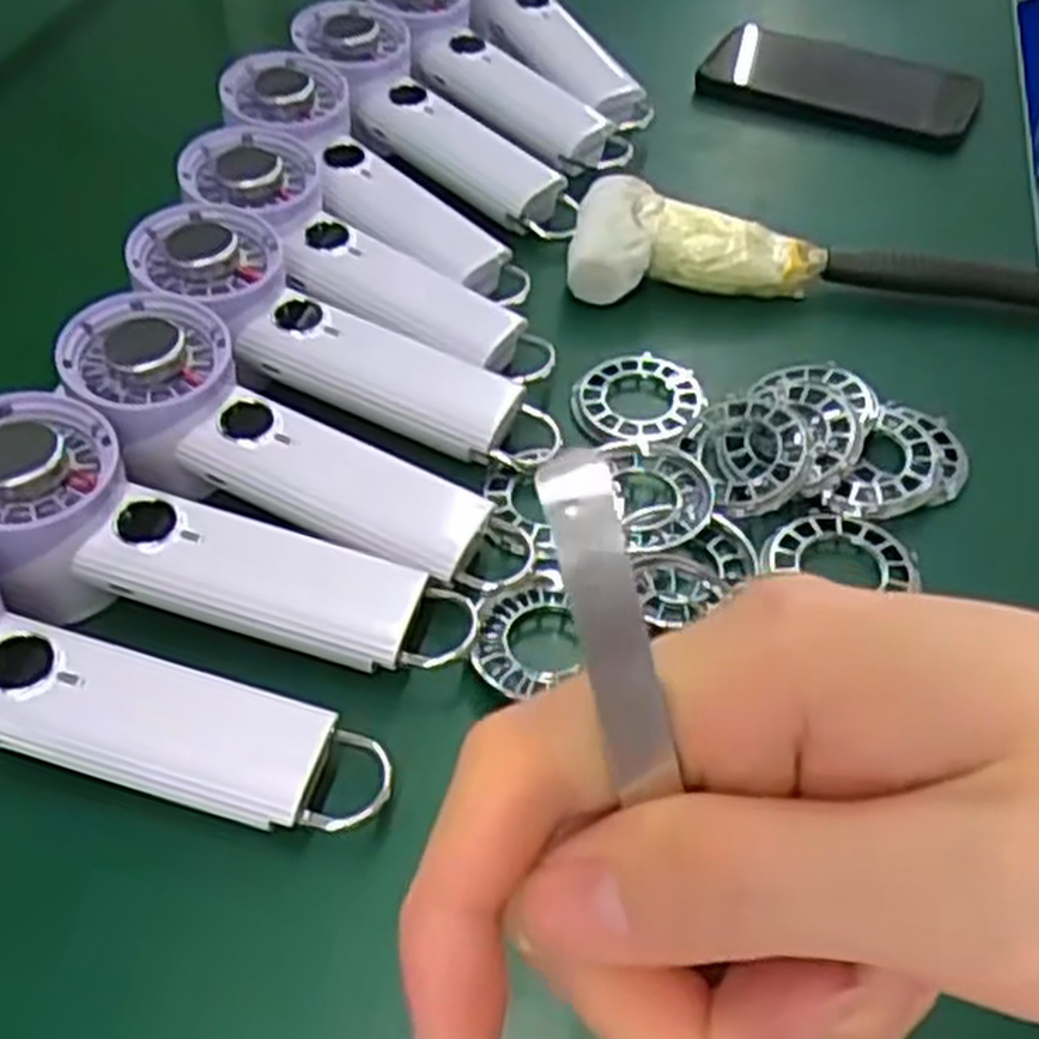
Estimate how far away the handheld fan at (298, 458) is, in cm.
41.7
